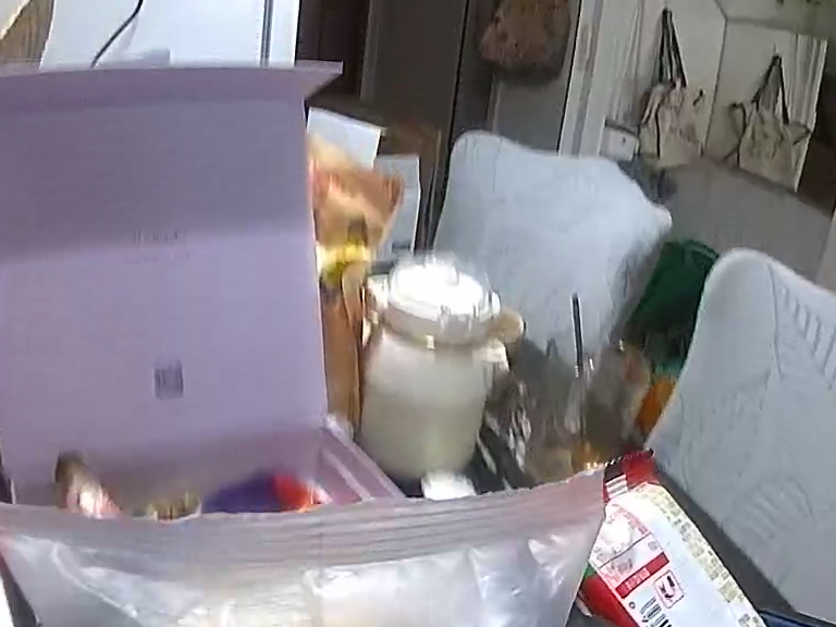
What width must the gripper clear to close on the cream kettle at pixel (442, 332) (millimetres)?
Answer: 103
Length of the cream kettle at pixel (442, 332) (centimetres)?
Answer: 15.8
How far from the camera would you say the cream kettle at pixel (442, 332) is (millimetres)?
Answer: 443
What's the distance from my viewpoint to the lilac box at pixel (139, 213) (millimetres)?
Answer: 388
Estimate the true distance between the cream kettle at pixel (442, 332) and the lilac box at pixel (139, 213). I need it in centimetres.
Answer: 21.1
